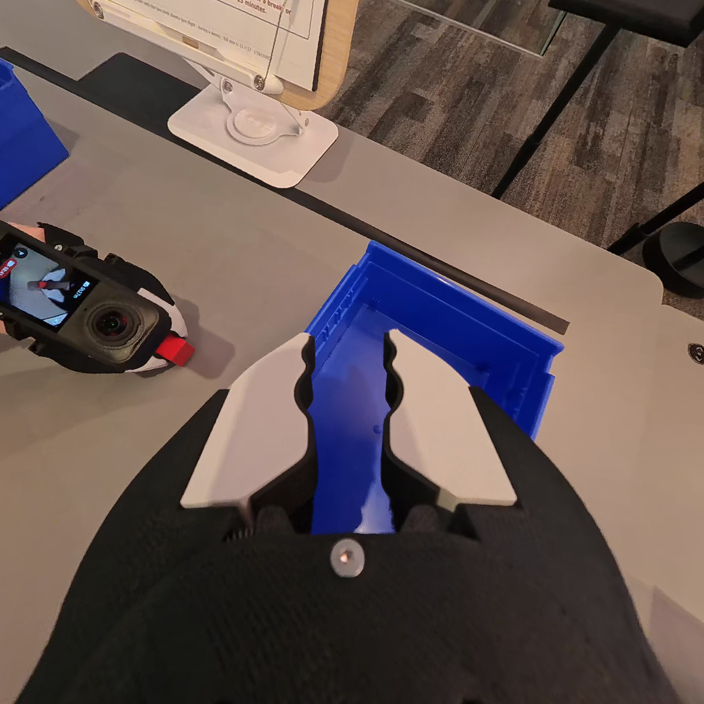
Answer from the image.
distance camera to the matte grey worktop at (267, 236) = 40.5 cm
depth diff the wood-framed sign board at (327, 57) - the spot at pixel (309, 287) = -10.7 cm
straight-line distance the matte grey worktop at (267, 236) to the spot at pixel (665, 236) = 185.3 cm
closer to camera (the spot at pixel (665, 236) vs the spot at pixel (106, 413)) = the spot at pixel (106, 413)
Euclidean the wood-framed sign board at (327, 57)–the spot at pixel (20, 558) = 54.5 cm
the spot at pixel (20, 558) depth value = 26.9 cm
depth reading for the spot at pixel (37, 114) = 36.0 cm
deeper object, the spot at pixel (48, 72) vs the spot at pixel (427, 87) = the spot at pixel (427, 87)
